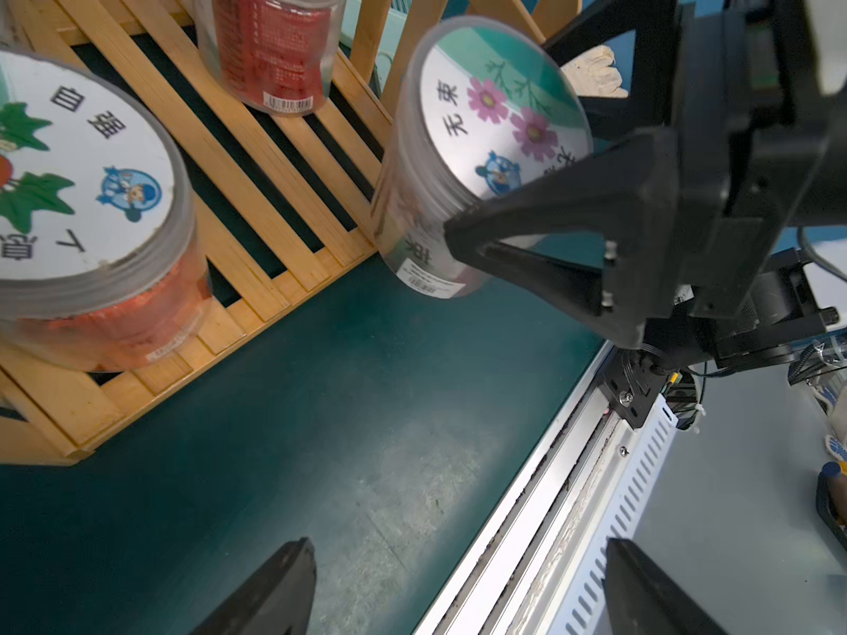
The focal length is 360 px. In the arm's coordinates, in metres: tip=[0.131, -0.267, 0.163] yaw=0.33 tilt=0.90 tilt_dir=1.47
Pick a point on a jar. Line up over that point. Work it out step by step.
Jar: pixel (492, 124)
Spot straight below the gripper: (343, 505)
Gap right in the picture ~ 0.009 m
Gap up in the picture ~ 0.134 m
Picture right, in the arm's axes = (cos(yaw), sin(yaw)) = (cos(0.33), sin(0.33)) = (0.946, 0.324)
Picture up, in the arm's axes = (-sin(yaw), cos(yaw)) = (-0.324, 0.946)
Move = gap right * picture right + gap up * picture up = 0.009 * (0.946, 0.324) + 0.134 * (-0.324, 0.946) = (-0.035, 0.130) m
Target = tip + move = (0.131, -0.267) + (-0.035, 0.130) = (0.096, -0.137) m
Distance to move = sqrt((-0.035)**2 + 0.130**2) = 0.135 m
Lined up to begin with (within 0.02 m)? 0.135 >= 0.02, so no
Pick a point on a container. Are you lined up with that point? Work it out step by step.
Container: pixel (266, 43)
Spot straight below the gripper: (343, 505)
Gap right in the picture ~ -0.080 m
Gap up in the picture ~ 0.232 m
Picture right, in the arm's axes = (cos(yaw), sin(yaw)) = (cos(0.33), sin(0.33)) = (0.946, 0.324)
Picture up, in the arm's axes = (-sin(yaw), cos(yaw)) = (-0.324, 0.946)
Move = gap right * picture right + gap up * picture up = -0.080 * (0.946, 0.324) + 0.232 * (-0.324, 0.946) = (-0.151, 0.194) m
Target = tip + move = (0.131, -0.267) + (-0.151, 0.194) = (-0.020, -0.073) m
Distance to move = sqrt((-0.151)**2 + 0.194**2) = 0.246 m
Lined up (within 0.02 m)? 0.246 >= 0.02, so no
